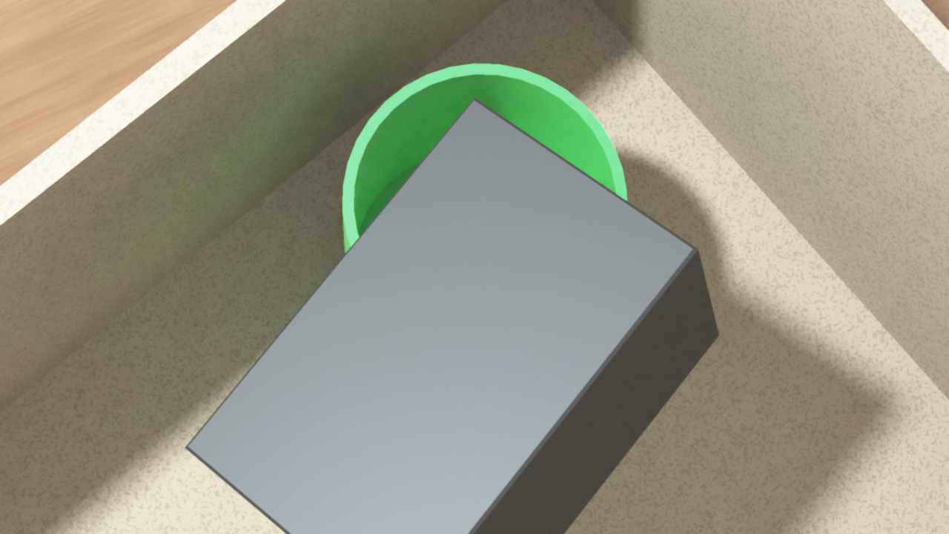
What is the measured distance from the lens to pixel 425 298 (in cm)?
39.1

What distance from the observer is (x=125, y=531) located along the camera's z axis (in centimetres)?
54.3

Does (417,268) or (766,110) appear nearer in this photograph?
(417,268)

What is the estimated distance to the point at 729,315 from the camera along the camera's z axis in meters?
0.569

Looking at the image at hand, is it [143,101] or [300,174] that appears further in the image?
[300,174]

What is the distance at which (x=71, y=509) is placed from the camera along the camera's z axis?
1.781ft

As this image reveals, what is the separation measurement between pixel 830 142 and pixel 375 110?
0.519ft

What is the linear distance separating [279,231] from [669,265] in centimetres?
21.3

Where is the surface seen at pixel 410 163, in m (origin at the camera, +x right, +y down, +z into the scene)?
(-0.021, -0.034, 0.560)

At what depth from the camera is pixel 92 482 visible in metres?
0.545

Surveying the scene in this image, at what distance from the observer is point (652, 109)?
579 millimetres

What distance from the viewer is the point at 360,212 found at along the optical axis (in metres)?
0.539

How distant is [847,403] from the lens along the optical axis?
56.6 centimetres

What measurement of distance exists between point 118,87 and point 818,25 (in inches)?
9.62

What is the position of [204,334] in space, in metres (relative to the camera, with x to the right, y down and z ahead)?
(-0.089, 0.022, 0.556)

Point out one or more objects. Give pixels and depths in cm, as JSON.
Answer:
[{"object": "box", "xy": [468, 353], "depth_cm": 38.4}]

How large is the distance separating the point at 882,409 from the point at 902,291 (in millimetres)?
51

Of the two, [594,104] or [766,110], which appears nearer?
[766,110]
